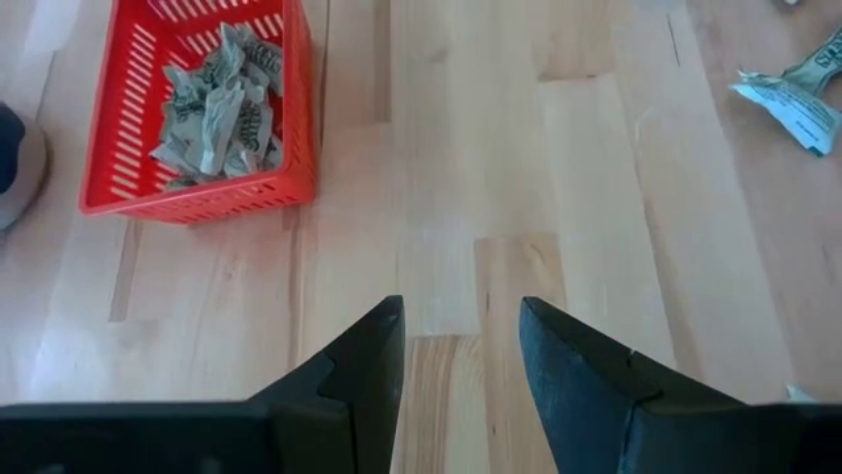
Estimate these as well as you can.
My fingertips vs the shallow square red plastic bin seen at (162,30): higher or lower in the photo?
The fingertips are lower in the photo.
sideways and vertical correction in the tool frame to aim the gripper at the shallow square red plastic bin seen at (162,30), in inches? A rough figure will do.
The gripper should go 7 in left and 4 in up.
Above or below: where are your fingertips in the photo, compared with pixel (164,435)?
In the photo, the fingertips are above pixel (164,435).
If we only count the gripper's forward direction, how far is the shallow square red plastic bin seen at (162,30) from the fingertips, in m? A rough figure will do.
0.20 m forward.
